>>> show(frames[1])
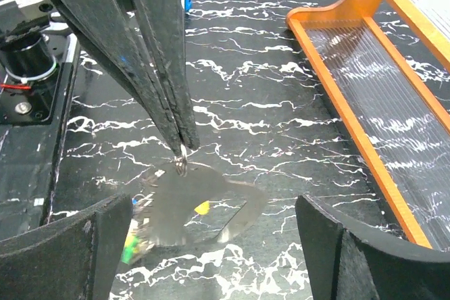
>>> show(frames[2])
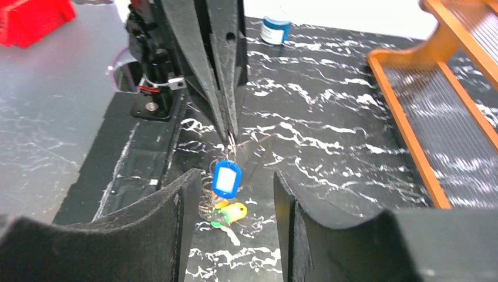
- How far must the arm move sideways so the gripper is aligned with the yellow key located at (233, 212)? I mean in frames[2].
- 0.5 inches to the left.
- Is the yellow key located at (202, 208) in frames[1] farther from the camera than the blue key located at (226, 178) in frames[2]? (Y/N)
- Y.
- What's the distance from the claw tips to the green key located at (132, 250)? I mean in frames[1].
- Approx. 8.4 inches.
